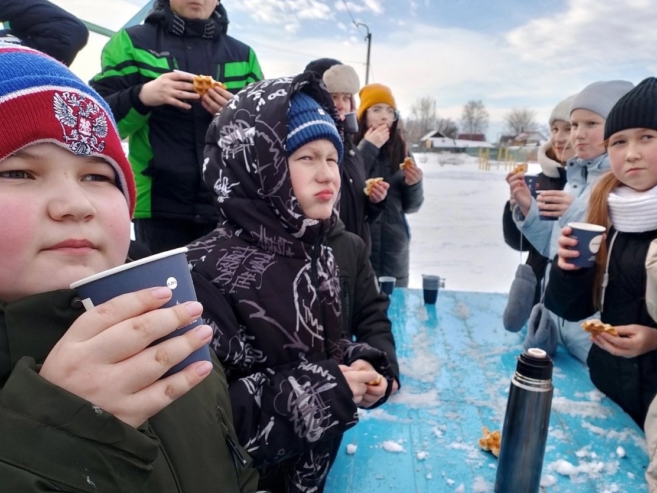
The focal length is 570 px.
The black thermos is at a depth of 3.6 feet.
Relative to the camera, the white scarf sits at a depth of 4.6 feet.
